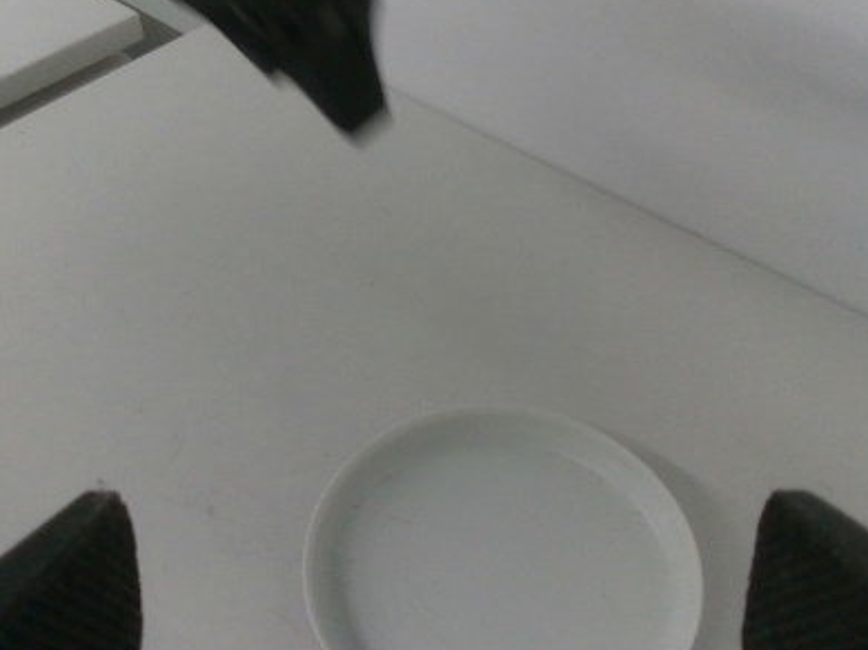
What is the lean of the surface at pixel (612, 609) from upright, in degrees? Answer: 89
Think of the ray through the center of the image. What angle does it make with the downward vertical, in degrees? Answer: 43
